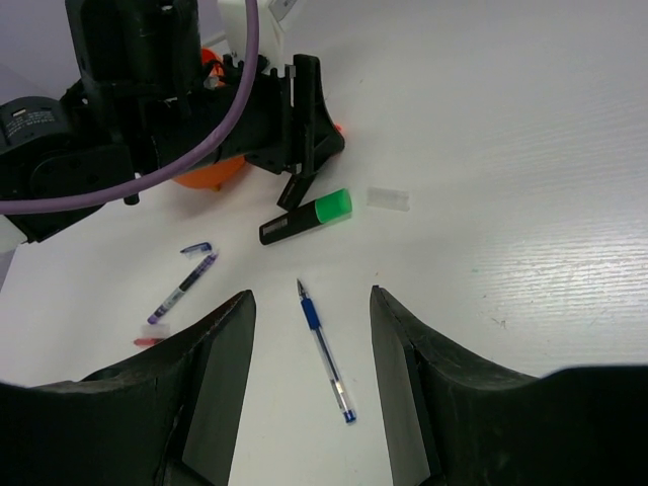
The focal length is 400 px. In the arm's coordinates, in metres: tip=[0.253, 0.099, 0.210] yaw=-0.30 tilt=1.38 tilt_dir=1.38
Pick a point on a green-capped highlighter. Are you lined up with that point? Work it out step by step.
Green-capped highlighter: at (331, 207)
Spot straight below the gripper: (446, 372)
Error right in the picture ≈ -0.081 m
Error up in the picture ≈ 0.158 m
Picture right, in the arm's axes = (cos(yaw), sin(yaw)) = (cos(-0.30), sin(-0.30)) = (0.955, -0.296)
Picture up, in the arm's axes = (-sin(yaw), cos(yaw)) = (0.296, 0.955)
Move = error right × picture right + error up × picture up = -0.081 × (0.955, -0.296) + 0.158 × (0.296, 0.955) = (-0.031, 0.175) m
Goal = tip + move = (0.253, 0.099) + (-0.031, 0.175) = (0.222, 0.274) m
Length of the move = √((-0.031)² + 0.175²) = 0.178 m
Lined up (within 0.02 m)? 0.178 ≥ 0.02, so no
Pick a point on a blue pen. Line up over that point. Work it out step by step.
Blue pen: at (307, 304)
Spot straight below the gripper: (446, 372)
Error right in the picture ≈ -0.115 m
Error up in the picture ≈ 0.070 m
Picture right, in the arm's axes = (cos(yaw), sin(yaw)) = (cos(-0.30), sin(-0.30)) = (0.955, -0.296)
Picture up, in the arm's axes = (-sin(yaw), cos(yaw)) = (0.296, 0.955)
Move = error right × picture right + error up × picture up = -0.115 × (0.955, -0.296) + 0.070 × (0.296, 0.955) = (-0.089, 0.101) m
Goal = tip + move = (0.253, 0.099) + (-0.089, 0.101) = (0.164, 0.200) m
Length of the move = √((-0.089)² + 0.101²) = 0.135 m
Lined up to begin with (within 0.02 m)? 0.135 ≥ 0.02, so no
